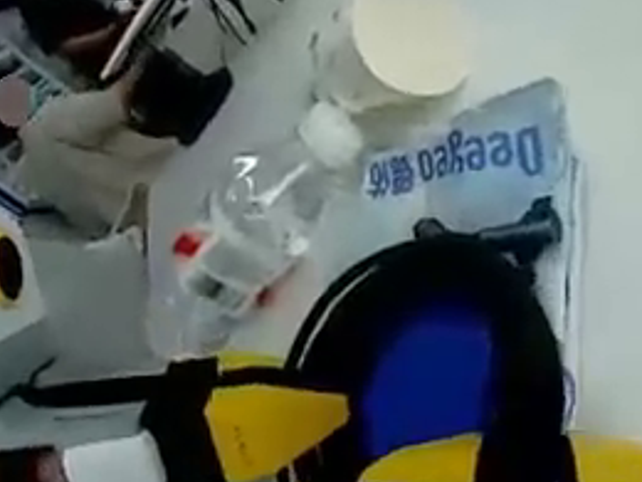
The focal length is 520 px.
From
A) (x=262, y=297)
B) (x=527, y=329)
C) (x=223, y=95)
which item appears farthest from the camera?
(x=223, y=95)

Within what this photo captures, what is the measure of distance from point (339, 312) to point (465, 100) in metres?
0.115

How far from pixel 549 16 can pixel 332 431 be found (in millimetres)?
199

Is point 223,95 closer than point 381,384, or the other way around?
point 381,384

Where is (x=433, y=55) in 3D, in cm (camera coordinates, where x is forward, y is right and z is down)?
(22.1, 4.8, -8.4)

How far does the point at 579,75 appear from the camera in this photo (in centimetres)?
17.6

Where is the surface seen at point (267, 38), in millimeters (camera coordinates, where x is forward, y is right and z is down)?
(584, -74, -231)

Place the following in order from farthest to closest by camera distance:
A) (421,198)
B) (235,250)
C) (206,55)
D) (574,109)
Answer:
(206,55)
(235,250)
(421,198)
(574,109)

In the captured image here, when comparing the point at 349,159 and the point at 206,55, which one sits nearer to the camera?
the point at 349,159

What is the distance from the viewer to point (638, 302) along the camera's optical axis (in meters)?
0.123

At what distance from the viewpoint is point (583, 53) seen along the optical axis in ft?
0.587

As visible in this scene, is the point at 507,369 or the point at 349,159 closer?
the point at 507,369

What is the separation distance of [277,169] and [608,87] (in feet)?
0.502

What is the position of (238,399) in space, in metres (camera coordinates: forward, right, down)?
(0.159, -0.029, 0.049)

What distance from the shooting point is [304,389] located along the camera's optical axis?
6.74 inches

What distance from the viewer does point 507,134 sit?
163 mm

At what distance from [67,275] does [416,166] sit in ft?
1.372

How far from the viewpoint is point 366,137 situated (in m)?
0.248

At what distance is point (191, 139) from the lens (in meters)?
0.603

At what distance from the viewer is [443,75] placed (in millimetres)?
225

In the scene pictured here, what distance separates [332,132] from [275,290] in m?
0.094

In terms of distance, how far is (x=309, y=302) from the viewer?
0.826ft

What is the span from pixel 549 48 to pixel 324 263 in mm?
144
